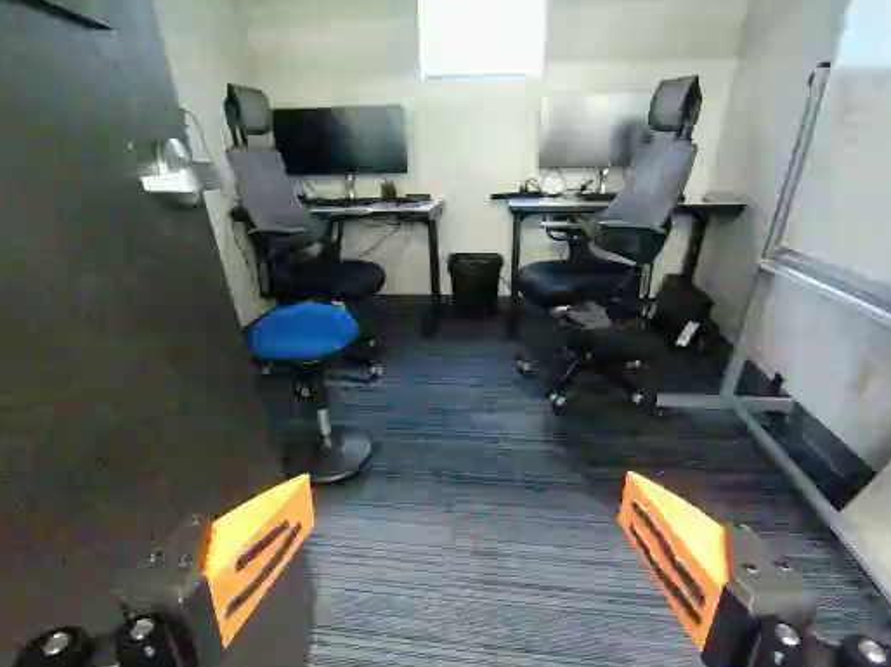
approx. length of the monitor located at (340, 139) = 0.77m
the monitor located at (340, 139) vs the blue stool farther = the monitor
